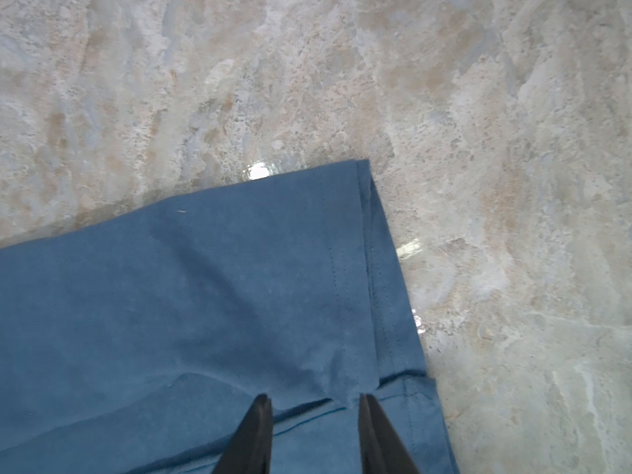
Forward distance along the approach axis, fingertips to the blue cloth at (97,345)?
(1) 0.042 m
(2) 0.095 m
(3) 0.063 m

(3) 0.063 m

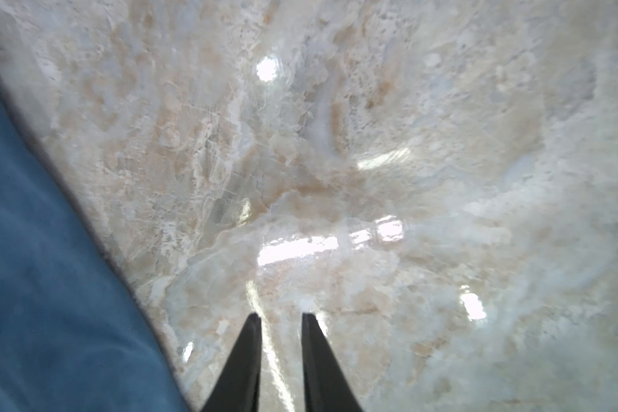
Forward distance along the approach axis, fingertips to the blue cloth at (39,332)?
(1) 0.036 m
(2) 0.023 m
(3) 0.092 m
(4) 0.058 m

(1) 0.036 m

